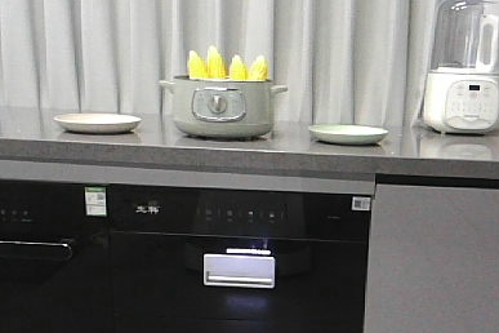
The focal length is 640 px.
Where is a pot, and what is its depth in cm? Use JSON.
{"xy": [212, 107], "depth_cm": 144.3}
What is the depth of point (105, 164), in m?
1.399
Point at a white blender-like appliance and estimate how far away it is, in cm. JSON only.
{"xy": [464, 79], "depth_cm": 175.0}
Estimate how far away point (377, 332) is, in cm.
151.5
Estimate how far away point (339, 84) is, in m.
1.950
